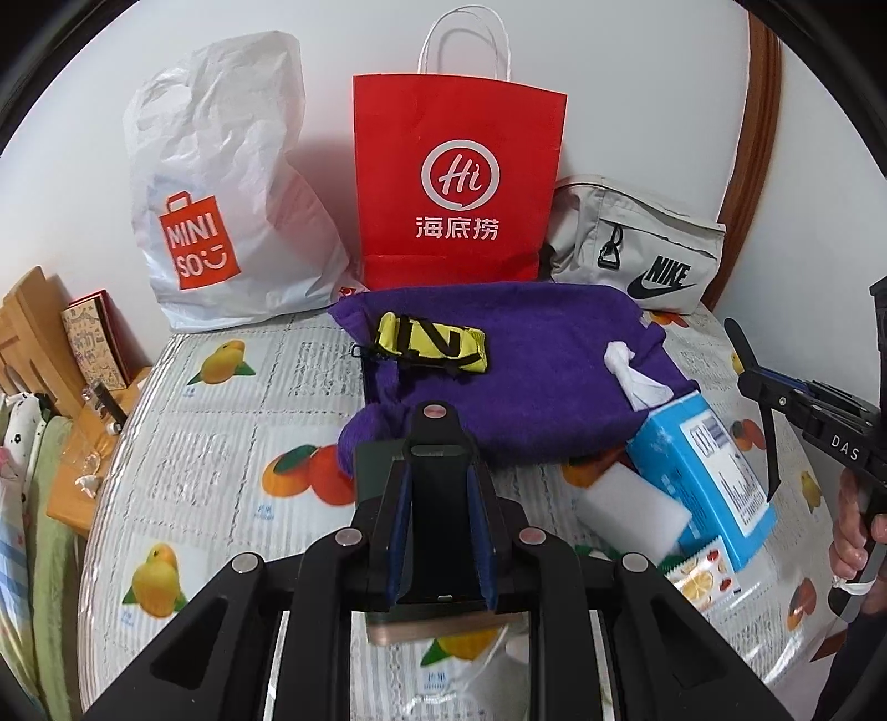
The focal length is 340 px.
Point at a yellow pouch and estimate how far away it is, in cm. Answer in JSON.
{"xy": [420, 341], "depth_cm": 31.6}
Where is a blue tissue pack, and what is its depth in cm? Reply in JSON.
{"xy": [682, 449], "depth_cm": 21.4}
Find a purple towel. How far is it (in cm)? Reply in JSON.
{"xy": [546, 401], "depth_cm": 31.1}
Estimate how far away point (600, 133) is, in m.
0.377
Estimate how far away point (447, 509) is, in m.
0.111
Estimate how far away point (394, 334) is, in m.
0.305
